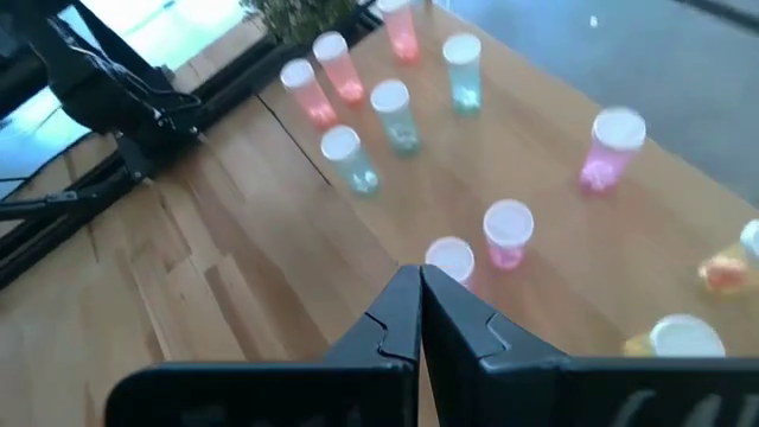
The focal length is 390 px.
Input: If you swept your eyes up from the bottom edge of the picture, which of the white cap at pixel (x=683, y=337) or the pink bottle at pixel (x=618, y=123) would you come to first?
[A] the white cap [B] the pink bottle
Output: A
Input: If only the right half of the picture were blacked out, would the white cap at pixel (x=683, y=337) be mostly blacked out too?
[A] yes [B] no
Output: A
Input: If objects in the photo were listed from top to bottom, which of the white cap at pixel (x=683, y=337) or the pink bottle at pixel (x=618, y=123) would come later?
[A] the pink bottle [B] the white cap
Output: B
